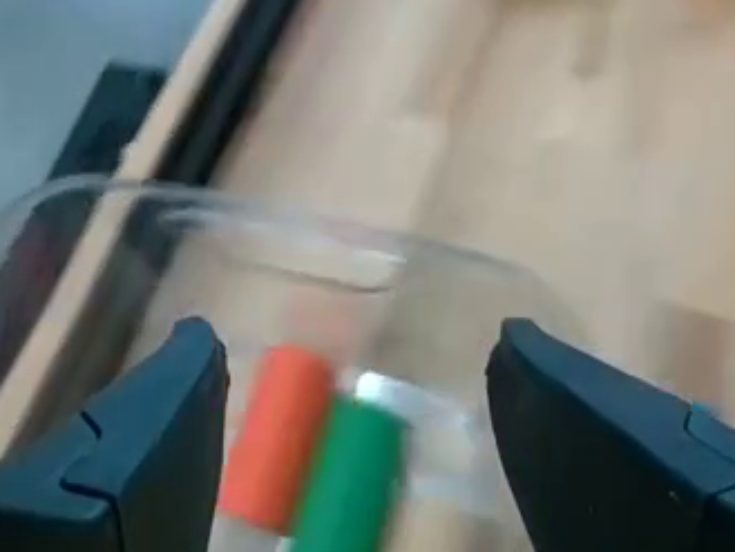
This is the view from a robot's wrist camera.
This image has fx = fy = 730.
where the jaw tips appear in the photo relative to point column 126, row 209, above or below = below
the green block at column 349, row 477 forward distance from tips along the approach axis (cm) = 10.1
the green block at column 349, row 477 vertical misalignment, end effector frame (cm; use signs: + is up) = -10.3
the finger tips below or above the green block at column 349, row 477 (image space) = above
